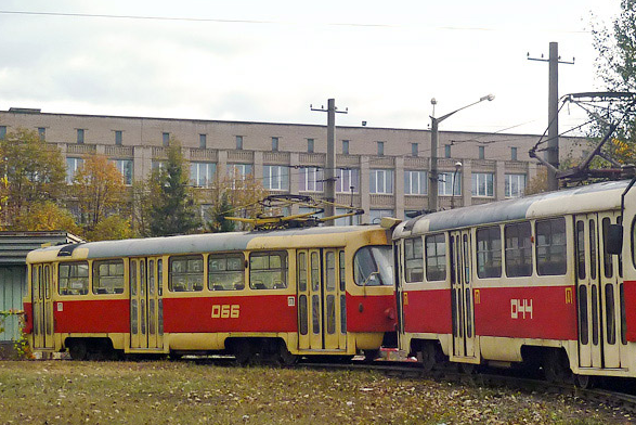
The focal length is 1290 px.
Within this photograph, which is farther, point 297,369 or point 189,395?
point 297,369

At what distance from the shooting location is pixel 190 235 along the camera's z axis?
28.1 metres

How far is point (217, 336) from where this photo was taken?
27.3 m

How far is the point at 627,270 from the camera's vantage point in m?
16.4

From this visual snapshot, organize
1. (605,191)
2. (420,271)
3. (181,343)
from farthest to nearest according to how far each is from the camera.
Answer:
(181,343), (420,271), (605,191)

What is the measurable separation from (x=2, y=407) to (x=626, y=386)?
8565mm

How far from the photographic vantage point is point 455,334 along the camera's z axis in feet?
70.5

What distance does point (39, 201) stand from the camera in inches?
2878

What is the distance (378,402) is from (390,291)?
6.47m

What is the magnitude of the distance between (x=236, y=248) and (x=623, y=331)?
38.0 ft

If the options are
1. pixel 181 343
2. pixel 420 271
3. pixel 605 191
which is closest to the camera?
pixel 605 191

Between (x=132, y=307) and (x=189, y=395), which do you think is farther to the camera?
(x=132, y=307)

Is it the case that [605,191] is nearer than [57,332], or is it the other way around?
[605,191]

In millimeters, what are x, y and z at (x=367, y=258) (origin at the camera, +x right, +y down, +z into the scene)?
(955, 879, 24754)

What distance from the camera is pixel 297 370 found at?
2435cm

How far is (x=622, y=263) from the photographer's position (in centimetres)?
1654

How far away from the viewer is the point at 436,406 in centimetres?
1776

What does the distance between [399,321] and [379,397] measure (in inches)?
193

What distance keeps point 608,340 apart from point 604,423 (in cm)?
301

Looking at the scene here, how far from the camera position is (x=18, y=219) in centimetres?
7048

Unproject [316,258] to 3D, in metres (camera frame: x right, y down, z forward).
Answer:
(-0.01, 0.90, 25.40)

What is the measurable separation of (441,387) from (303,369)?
491cm

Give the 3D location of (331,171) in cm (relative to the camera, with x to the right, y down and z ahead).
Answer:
(43, -132, 4220)
